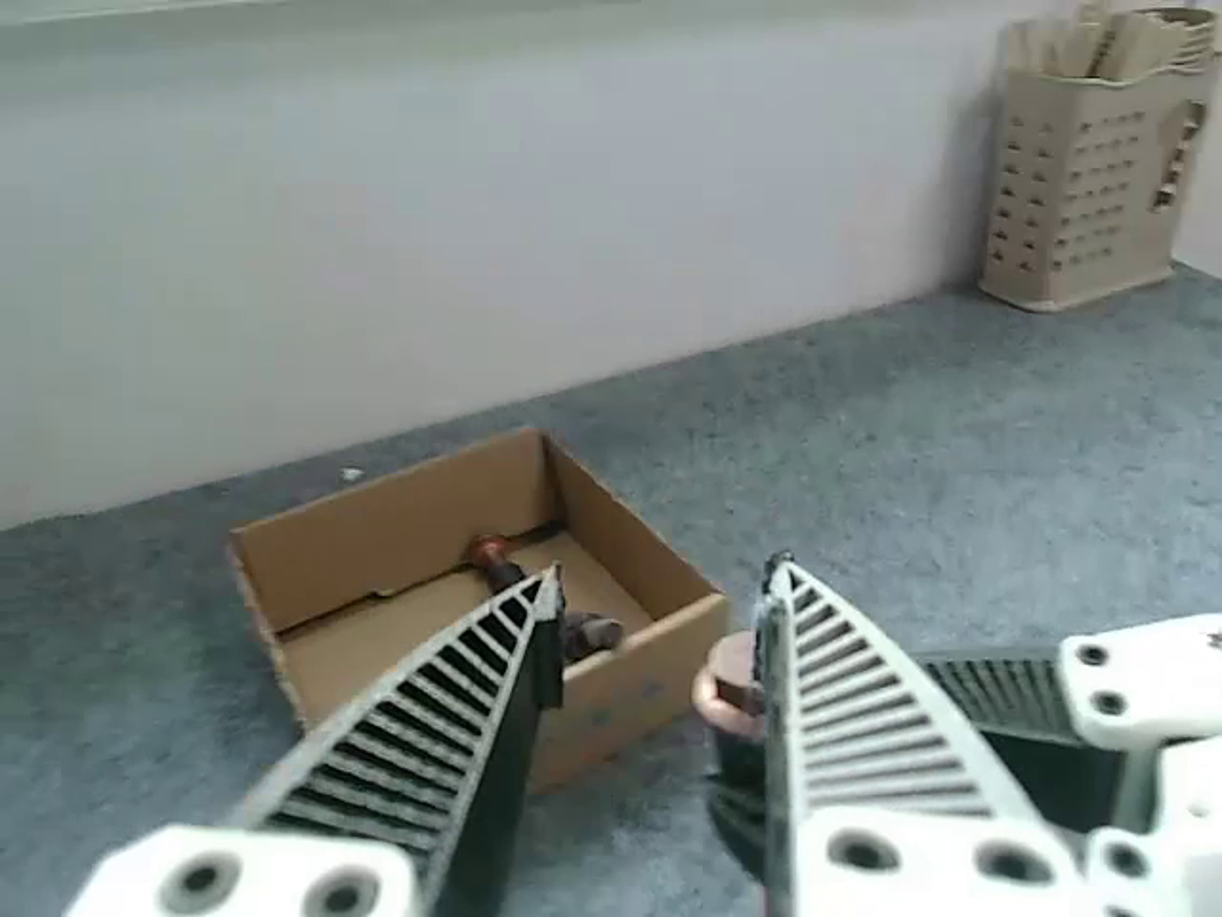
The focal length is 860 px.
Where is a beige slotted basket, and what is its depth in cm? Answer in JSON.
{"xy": [1098, 161], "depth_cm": 58.0}
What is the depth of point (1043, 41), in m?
0.581
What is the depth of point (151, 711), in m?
0.358
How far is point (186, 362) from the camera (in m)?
0.467
